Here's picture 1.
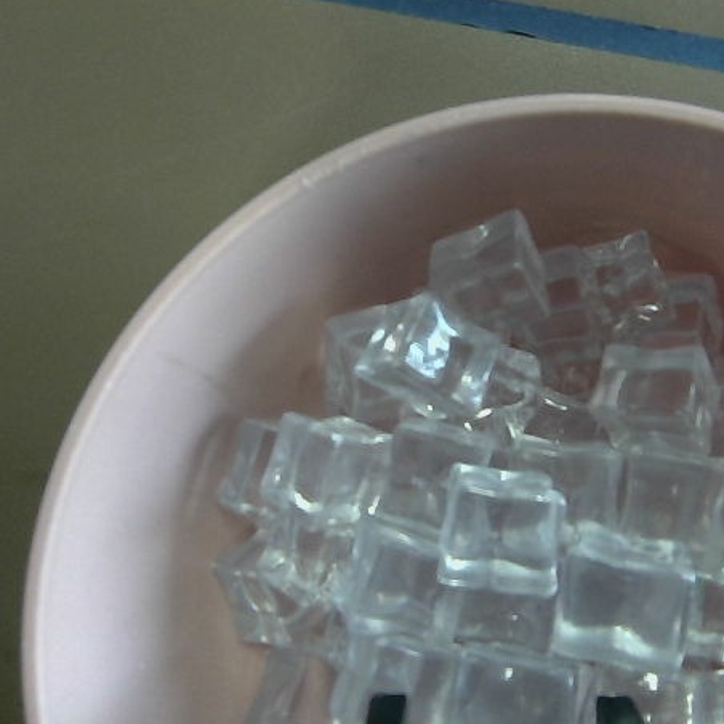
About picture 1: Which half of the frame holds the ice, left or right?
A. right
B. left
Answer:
A
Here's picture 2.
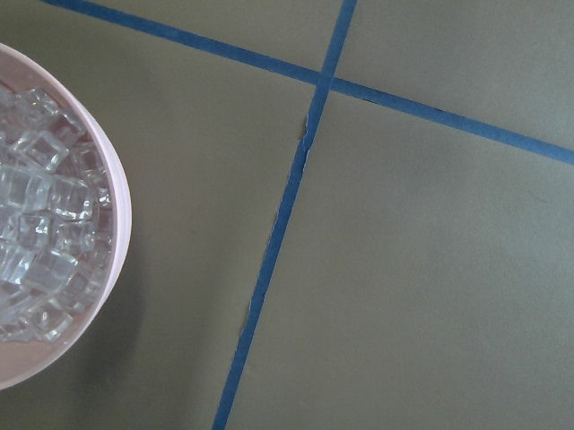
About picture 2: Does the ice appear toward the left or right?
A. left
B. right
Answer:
A
